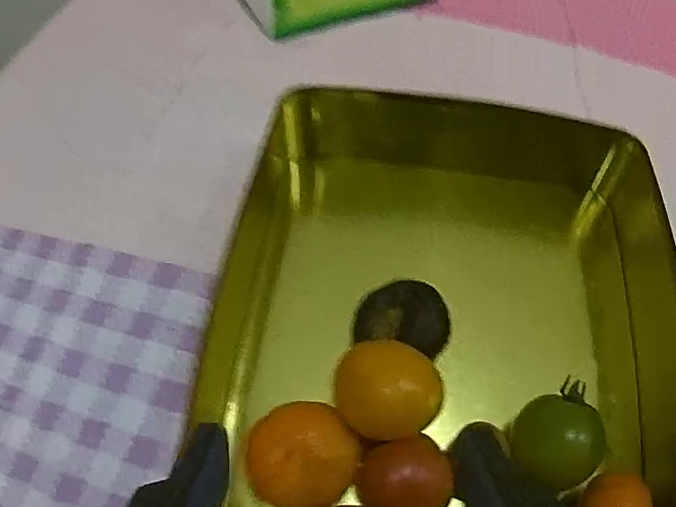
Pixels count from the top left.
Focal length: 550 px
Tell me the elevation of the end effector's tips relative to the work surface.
7.7 centimeters

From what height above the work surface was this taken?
20.7 centimeters

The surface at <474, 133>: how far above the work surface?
2.9 centimeters

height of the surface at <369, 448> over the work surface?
1.8 centimeters

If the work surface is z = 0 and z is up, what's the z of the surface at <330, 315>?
0.0 centimeters

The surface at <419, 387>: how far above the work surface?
4.3 centimeters

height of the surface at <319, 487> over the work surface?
2.7 centimeters

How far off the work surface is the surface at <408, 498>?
2.1 centimeters

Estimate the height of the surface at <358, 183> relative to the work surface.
0.0 centimeters

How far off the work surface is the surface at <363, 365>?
4.2 centimeters

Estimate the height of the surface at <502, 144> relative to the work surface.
2.4 centimeters

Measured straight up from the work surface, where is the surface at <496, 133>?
3.1 centimeters

